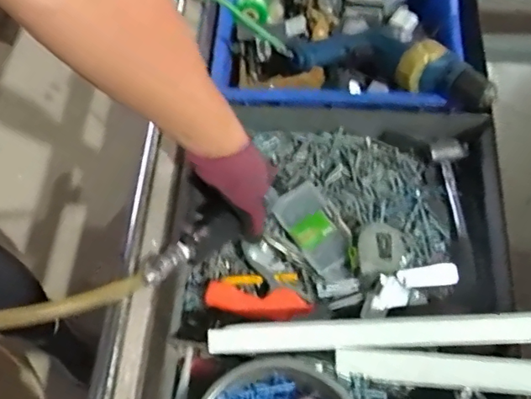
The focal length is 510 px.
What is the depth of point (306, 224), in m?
0.697
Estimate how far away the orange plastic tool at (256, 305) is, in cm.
65.7
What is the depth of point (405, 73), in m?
0.651
